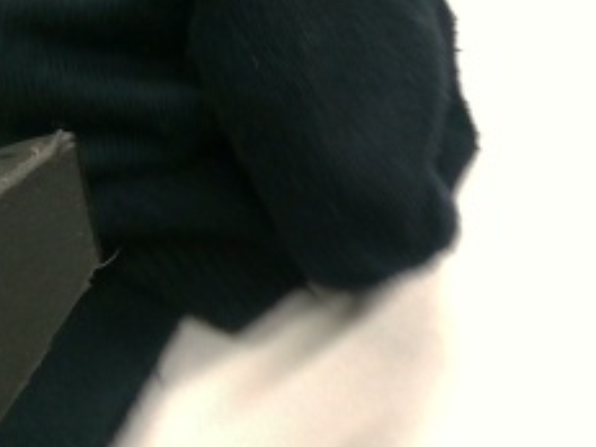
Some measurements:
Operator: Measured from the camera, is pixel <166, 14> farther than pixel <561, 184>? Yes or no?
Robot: no
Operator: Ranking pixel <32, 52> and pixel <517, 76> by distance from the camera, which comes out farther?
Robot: pixel <517, 76>
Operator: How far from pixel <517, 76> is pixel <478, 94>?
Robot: 3.0 cm
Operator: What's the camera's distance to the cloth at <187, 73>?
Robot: 15.4 cm
